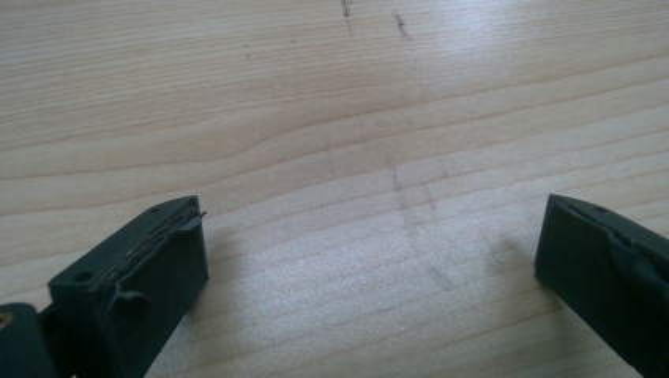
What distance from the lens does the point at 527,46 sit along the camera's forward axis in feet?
0.46

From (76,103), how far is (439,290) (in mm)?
144

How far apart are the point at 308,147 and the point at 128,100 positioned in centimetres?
7.2

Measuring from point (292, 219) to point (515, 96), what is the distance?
9.5 centimetres

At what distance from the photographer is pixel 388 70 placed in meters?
0.14

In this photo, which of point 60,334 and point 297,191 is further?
point 297,191

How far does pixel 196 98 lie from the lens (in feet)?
0.42

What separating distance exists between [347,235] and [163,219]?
0.172 feet

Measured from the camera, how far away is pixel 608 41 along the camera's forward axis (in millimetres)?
141

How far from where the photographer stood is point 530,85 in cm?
13.1

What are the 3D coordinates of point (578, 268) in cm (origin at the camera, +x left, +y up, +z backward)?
(-5.3, -1.7, -7.4)

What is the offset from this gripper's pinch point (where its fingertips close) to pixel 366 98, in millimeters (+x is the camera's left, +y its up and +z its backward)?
(-2, 42, -15)

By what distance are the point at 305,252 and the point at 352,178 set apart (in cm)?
2.9

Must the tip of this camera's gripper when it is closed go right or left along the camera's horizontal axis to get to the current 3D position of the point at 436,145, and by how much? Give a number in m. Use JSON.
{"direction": "right", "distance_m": 0.026}

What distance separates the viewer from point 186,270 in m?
0.08

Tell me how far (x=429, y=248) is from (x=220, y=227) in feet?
0.21

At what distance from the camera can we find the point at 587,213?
0.240ft

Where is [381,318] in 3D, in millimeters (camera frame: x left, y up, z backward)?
(-13, -37, -96)

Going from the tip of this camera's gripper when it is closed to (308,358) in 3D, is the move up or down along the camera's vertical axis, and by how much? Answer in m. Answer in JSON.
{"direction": "down", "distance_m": 0.038}

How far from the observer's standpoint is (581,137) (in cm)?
12.1

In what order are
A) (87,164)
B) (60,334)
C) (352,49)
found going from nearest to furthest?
(60,334), (87,164), (352,49)

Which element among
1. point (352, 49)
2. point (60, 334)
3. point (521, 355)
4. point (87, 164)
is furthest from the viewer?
point (352, 49)

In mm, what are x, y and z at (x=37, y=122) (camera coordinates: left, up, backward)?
(108, 24, -123)

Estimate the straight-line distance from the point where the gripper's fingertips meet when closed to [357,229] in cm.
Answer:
0.9

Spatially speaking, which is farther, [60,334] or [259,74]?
[259,74]

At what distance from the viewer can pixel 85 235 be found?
10.5 centimetres
